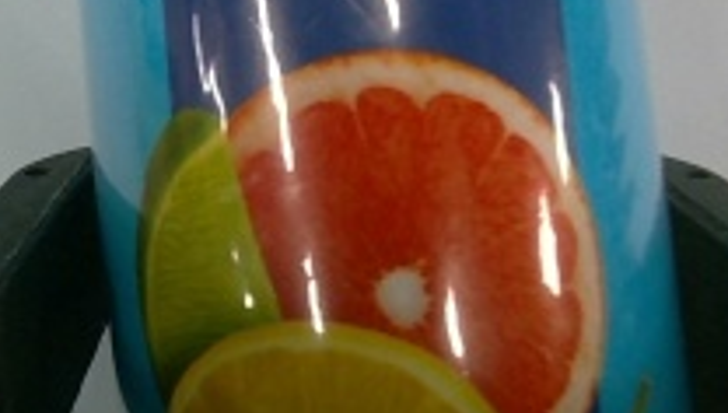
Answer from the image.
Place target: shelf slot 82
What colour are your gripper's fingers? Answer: The gripper's fingers are black.
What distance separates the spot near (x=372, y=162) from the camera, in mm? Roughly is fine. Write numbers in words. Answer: Sixty-six millimetres.
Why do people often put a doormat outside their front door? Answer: It lets people wipe dirt and water off their shoes before going inside.
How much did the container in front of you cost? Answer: Can't tell from the photo.
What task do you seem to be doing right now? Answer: I seem to be gripping or closing in on a shiny container with pictures of fruit on it.
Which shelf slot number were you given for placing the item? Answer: The slot number given is 82.
